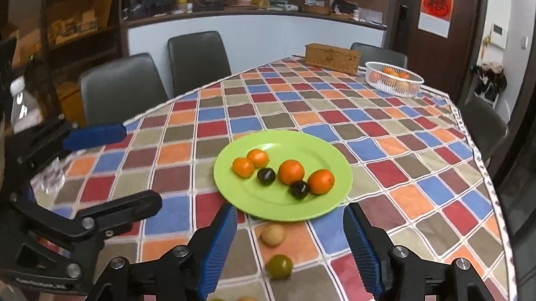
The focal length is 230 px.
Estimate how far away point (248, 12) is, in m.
1.42
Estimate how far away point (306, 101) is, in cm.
64.6
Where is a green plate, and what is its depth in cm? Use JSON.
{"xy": [273, 203], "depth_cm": 30.5}
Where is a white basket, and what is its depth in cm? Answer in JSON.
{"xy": [400, 86], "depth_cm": 76.6}
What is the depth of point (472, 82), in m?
1.62
